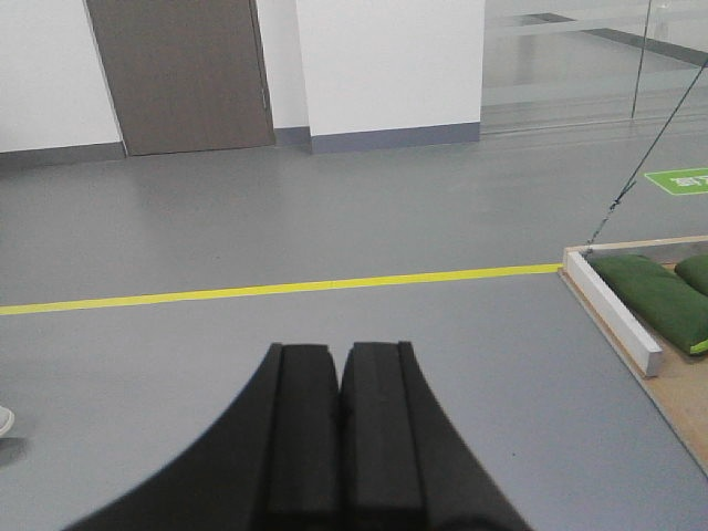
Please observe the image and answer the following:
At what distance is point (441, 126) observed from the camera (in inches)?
117.30

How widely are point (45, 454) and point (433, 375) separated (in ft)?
2.981

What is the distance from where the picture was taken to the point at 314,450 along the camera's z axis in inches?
3.72

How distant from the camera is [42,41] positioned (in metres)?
2.937

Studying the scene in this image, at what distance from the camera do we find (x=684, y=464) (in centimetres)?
107.2

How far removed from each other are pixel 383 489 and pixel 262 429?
25 mm

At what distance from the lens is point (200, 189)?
2665 mm

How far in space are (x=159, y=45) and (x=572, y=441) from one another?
2774 mm

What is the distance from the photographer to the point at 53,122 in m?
3.125

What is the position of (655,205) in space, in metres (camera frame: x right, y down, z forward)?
(1.221, -0.140, 2.124)

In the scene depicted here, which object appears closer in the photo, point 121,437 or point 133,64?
point 121,437

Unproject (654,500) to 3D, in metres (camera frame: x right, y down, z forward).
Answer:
(0.580, 0.478, 1.009)

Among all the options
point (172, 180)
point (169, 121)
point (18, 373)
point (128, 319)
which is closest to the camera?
point (18, 373)

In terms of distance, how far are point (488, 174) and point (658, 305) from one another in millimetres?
1242

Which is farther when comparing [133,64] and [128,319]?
[133,64]

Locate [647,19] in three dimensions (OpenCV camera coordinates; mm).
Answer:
(1597, -1152, 2844)

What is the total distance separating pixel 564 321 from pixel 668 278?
297mm

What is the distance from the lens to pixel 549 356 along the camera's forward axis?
1.385m

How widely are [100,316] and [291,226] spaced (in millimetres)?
797

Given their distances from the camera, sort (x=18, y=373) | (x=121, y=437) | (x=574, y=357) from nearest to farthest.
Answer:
(x=121, y=437), (x=574, y=357), (x=18, y=373)

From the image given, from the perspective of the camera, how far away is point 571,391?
50.17 inches

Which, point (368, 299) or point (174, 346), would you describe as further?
point (368, 299)

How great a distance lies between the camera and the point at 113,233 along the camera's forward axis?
228.3cm
